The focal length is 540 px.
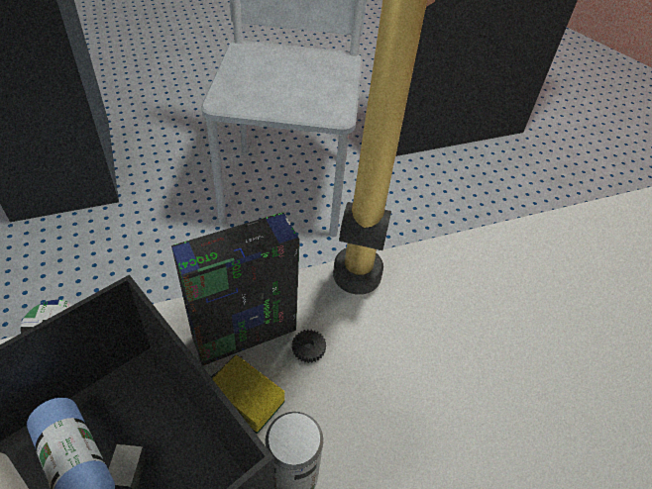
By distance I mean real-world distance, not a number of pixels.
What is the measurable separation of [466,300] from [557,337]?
0.151m

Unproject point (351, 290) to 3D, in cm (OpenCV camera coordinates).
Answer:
(4.2, 7.5, 89.3)

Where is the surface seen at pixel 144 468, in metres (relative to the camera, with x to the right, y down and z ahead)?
(-0.232, 0.286, 0.701)

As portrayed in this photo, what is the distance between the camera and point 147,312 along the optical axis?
0.687 m

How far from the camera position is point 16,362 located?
2.114ft

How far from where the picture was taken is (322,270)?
932 millimetres

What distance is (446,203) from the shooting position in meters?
1.971

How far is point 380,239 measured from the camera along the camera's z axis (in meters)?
0.804

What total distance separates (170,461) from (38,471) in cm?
16.3

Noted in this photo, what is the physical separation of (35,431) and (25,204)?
1297 millimetres

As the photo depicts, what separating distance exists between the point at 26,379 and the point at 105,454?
0.140 metres

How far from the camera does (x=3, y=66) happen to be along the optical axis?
140.9cm

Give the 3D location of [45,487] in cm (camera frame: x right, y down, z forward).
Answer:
(-34.7, 30.1, 68.0)

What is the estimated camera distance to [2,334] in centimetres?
151.8

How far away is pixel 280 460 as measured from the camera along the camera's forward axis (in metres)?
0.601

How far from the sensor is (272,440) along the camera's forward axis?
24.22 inches
